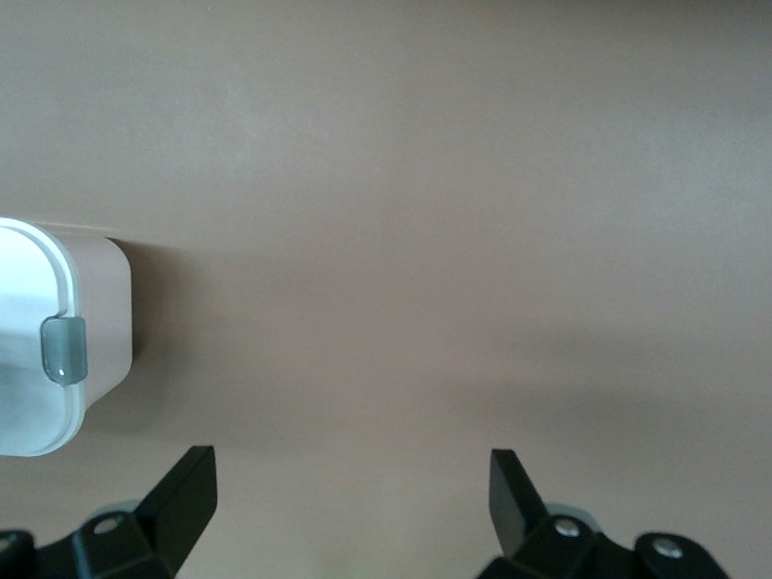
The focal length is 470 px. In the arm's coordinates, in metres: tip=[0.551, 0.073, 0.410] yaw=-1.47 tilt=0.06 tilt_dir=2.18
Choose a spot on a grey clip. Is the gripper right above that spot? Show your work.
Grey clip: at (63, 350)
Going straight down, the gripper lands at: (394, 291)
Gap right in the image ≈ -0.306 m
Gap up in the image ≈ -0.030 m
Image right, in the arm's axes = (cos(yaw), sin(yaw)) = (cos(-1.47), sin(-1.47)) = (0.101, -0.995)
Image up, in the arm's axes = (-sin(yaw), cos(yaw)) = (0.995, 0.101)
Move = gap right × image right + gap up × image up = -0.306 × (0.101, -0.995) + (-0.030) × (0.995, 0.101) = (-0.061, 0.301) m
Goal = tip + move = (0.551, 0.073) + (-0.061, 0.301) = (0.490, 0.374) m
Length of the move = √((-0.061)² + 0.301²) = 0.307 m
Lined up (within 0.02 m)? 0.307 ≥ 0.02, so no
